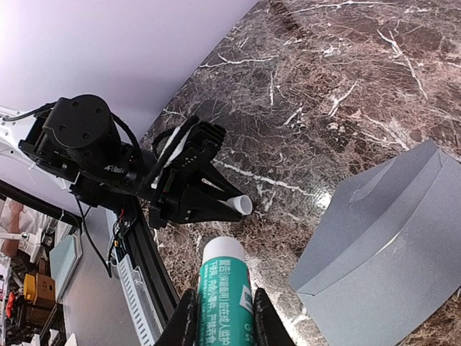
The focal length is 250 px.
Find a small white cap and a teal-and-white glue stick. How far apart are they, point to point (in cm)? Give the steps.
Small white cap: pixel (223, 246), depth ≈ 11.2 cm
Teal-and-white glue stick: pixel (225, 290), depth ≈ 8.5 cm
Difference across the image ≈ 0.9 cm
Depth difference = 11.2 - 8.5 = 2.7 cm
Straight-line distance = sqrt(difference across the image^2 + depth difference^2) = sqrt(0.9^2 + 2.7^2) = 2.8 cm
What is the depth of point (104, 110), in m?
0.201
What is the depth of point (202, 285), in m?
0.092
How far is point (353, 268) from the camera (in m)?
0.211
